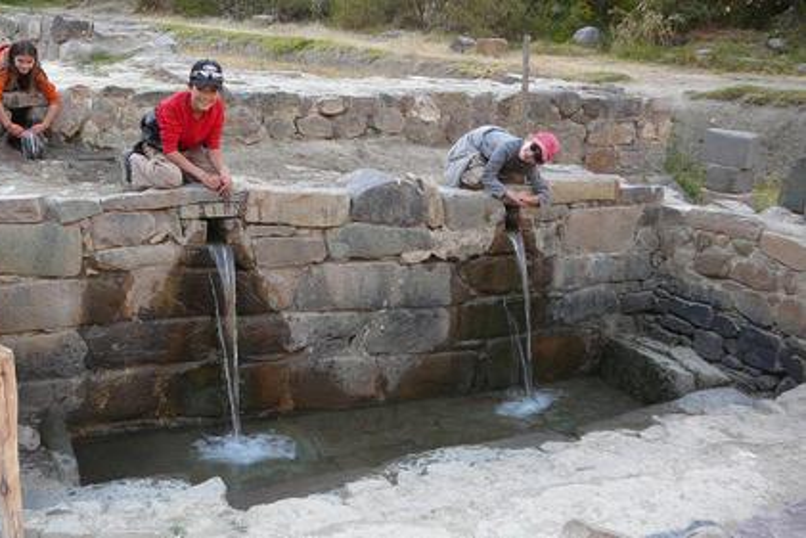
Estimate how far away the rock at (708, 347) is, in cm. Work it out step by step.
Endpoints: (692, 345), (723, 345)
True size ≈ 25.2 cm
Size in pixels = 723 − 692 = 31 px
Focal length ≈ 1000 px
Depth = focal length × true size ÷ size in pixels = 1000 × 25.2 ÷ 31 = 812.9 cm
